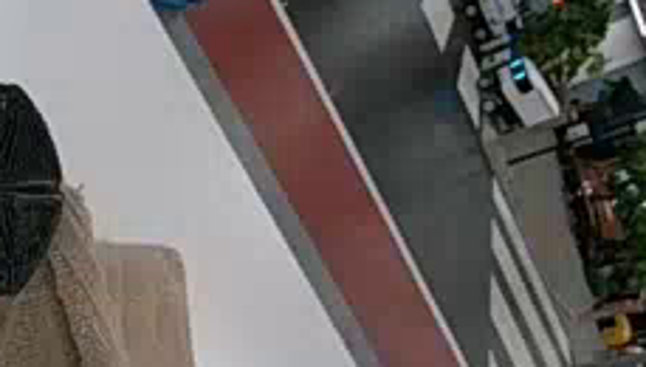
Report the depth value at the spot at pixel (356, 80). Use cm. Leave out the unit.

371

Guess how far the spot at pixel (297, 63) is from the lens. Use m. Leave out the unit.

2.97

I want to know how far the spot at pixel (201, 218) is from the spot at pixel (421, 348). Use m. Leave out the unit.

2.83

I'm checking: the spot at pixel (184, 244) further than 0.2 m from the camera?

Yes.

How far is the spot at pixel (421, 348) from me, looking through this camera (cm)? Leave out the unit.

314

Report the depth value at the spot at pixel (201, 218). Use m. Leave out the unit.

0.49

